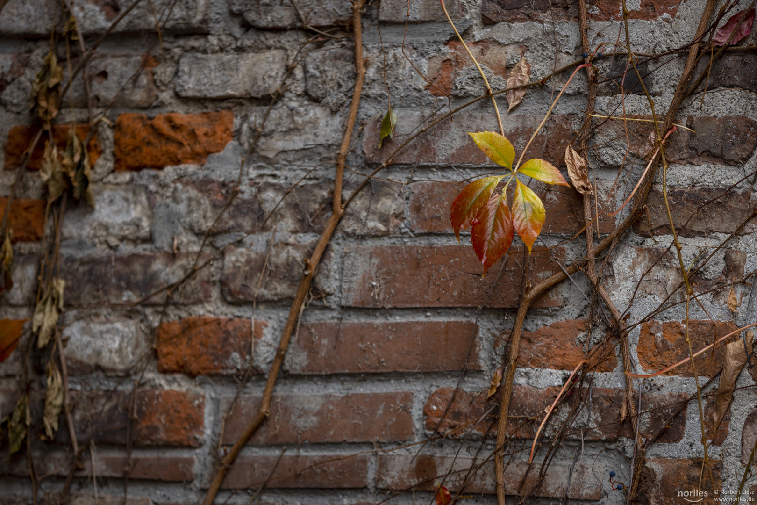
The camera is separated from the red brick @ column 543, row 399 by 58 centimeters.
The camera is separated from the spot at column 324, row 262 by 60 centimeters.
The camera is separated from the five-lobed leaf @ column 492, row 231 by 53 centimeters.
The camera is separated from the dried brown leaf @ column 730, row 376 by 56 centimeters.
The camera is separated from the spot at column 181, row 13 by 63 centimeters.
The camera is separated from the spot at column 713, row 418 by 56 centimeters.
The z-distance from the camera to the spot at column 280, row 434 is 59 centimeters.
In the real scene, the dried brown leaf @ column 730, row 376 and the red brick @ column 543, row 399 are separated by 19 centimeters, point to point.
